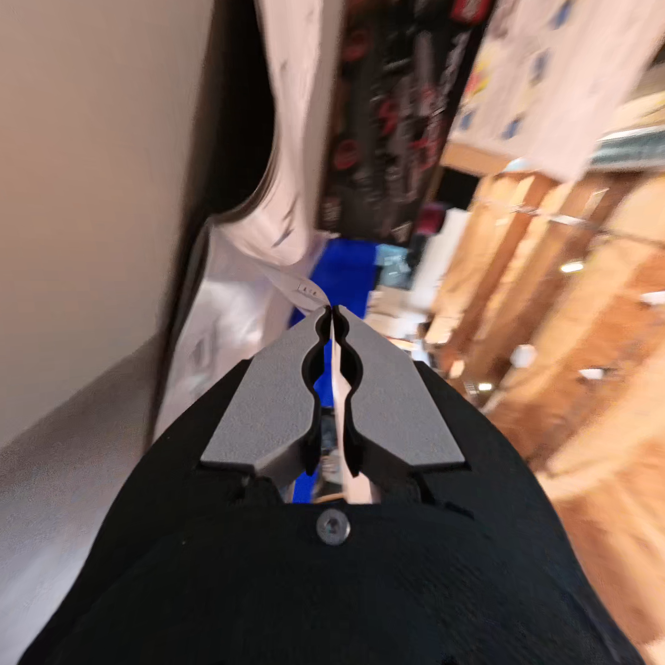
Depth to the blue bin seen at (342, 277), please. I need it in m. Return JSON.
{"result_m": 0.467}

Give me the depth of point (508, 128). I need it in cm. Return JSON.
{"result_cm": 45.4}

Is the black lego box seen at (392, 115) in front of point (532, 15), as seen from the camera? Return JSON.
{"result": true}

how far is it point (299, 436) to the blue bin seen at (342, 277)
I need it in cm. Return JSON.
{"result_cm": 41.5}

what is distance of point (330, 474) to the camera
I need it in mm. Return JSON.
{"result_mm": 3589}

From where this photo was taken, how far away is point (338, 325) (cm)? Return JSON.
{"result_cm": 12.2}

